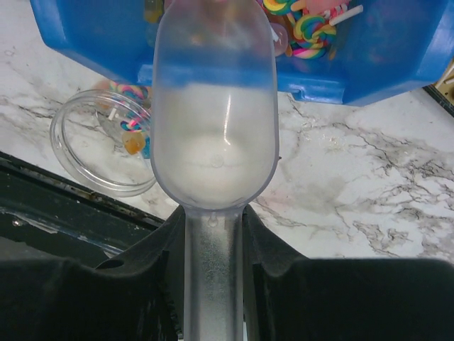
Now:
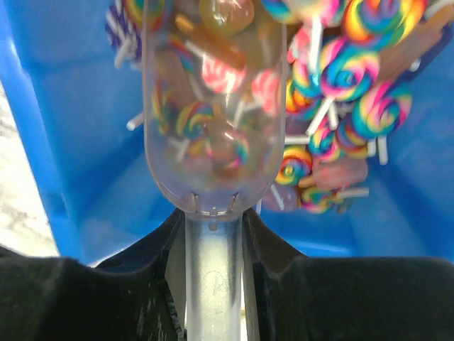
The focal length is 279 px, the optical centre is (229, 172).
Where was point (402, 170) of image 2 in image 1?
out of view
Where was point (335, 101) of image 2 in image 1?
out of view
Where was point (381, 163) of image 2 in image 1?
out of view
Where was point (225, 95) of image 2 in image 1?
out of view
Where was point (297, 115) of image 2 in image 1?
out of view
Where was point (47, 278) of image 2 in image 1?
on the gripper
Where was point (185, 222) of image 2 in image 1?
on the gripper
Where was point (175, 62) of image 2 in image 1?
out of view
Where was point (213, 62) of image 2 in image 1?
out of view
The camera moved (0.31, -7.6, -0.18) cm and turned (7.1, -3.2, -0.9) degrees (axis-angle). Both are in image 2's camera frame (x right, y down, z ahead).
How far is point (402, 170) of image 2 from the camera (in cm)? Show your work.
Same point in image 1: out of view, so can't triangulate
Depth by eye ≈ 12.2 cm
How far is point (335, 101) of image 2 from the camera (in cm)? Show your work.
Same point in image 1: out of view, so can't triangulate
Depth by eye ≈ 11.8 cm
